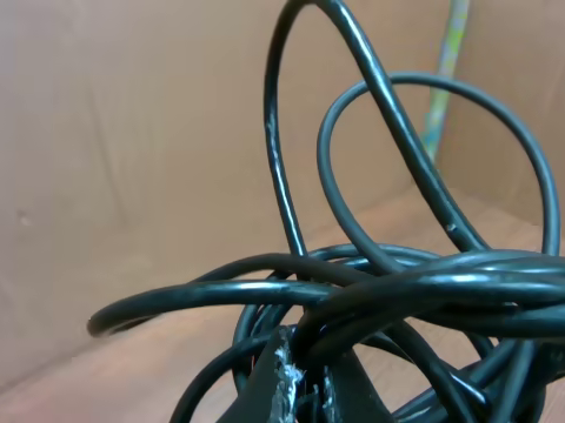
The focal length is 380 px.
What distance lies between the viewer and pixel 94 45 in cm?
40.4

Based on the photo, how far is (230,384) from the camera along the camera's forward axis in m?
0.508

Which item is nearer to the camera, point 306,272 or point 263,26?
point 306,272

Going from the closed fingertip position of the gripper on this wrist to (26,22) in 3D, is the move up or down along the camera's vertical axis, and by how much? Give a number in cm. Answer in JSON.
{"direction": "up", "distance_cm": 20.5}

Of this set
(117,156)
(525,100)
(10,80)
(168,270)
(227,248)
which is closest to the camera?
(10,80)

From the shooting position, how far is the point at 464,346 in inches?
20.29

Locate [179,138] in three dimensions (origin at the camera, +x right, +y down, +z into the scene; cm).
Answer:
(-13.1, -9.5, 50.6)

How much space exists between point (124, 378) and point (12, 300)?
0.166 meters

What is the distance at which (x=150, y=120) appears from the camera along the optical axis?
0.473 metres

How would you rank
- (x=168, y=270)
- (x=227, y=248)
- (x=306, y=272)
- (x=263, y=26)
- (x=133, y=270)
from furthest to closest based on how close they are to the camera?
(x=227, y=248) > (x=168, y=270) > (x=133, y=270) > (x=263, y=26) > (x=306, y=272)

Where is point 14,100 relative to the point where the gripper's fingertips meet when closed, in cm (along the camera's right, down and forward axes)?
(-26.2, -14.0, 29.2)

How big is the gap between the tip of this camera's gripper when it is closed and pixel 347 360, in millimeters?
19

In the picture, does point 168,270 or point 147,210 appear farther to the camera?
point 168,270

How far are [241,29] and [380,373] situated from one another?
48.7cm

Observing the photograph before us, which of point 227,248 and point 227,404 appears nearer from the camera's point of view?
point 227,404

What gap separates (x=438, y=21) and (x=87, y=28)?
0.618m

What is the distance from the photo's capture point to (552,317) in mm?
64

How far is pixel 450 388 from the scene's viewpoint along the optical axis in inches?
3.67

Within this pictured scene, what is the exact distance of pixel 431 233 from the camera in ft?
2.520

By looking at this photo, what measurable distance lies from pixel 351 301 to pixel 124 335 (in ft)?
1.890

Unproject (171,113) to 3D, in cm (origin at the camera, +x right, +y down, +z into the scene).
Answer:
(-13.6, -12.1, 48.5)

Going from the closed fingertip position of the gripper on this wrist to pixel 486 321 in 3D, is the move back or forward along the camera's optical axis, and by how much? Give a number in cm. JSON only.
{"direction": "back", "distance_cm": 2.4}

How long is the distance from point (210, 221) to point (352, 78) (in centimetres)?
33.5

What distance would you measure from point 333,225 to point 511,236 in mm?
371

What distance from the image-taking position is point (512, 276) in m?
0.069

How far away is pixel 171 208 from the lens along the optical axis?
54.6 cm

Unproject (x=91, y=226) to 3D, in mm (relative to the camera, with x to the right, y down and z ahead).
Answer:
(-232, 18, 489)
